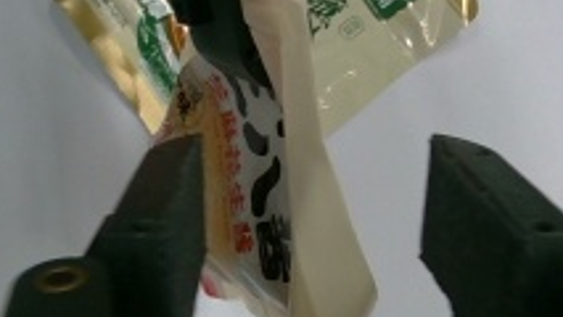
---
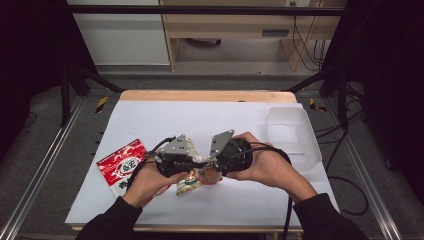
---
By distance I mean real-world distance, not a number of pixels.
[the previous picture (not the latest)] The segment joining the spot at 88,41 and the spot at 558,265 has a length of 213 millimeters.
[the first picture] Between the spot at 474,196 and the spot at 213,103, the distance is 80 millimeters.
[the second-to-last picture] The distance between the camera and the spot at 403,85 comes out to 295 millimeters.
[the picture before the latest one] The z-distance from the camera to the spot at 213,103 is 149 millimeters.
